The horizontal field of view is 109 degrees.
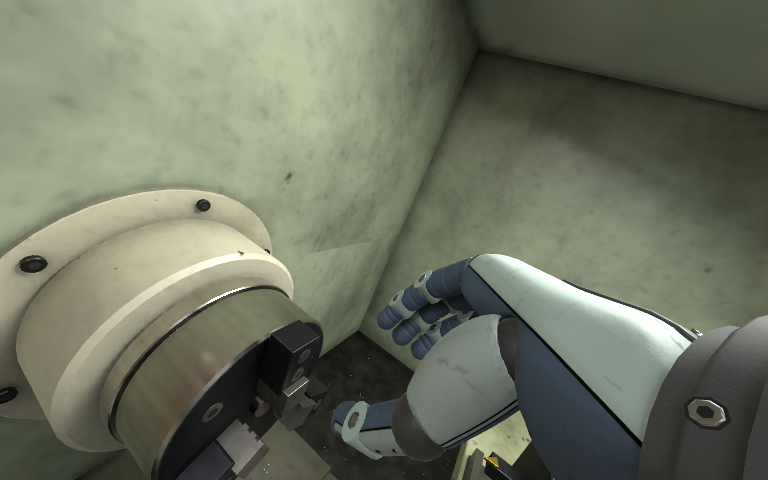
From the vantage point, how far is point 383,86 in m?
0.420

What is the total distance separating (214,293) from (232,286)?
0.047 ft

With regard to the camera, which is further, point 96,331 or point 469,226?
point 469,226

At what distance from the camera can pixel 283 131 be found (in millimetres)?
312

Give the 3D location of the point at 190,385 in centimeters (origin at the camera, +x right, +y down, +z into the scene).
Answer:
(-11.9, 9.0, 17.2)

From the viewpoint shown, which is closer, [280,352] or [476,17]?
[280,352]

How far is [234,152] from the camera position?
27.7 cm

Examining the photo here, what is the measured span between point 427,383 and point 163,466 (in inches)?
7.84

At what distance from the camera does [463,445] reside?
0.445 meters

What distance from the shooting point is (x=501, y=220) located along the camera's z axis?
651 millimetres

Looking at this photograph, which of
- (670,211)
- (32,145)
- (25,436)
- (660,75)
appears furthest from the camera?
(670,211)

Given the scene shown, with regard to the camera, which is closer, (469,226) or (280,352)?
(280,352)

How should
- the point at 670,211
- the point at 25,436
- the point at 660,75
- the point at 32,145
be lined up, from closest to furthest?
the point at 32,145 → the point at 25,436 → the point at 660,75 → the point at 670,211

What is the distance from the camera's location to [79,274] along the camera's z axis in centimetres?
19.6

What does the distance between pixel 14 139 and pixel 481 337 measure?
0.272m

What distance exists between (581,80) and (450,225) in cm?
39.2

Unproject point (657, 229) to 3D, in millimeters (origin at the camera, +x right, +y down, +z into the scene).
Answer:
(517, -20, 526)

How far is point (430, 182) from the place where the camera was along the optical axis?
720 millimetres

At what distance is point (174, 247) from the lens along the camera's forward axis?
8.56 inches

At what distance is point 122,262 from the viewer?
20.1 cm

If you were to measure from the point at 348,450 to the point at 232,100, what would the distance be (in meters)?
0.604

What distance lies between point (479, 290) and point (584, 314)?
0.037 meters

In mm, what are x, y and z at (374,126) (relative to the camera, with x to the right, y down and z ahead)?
(-15, -183, 448)
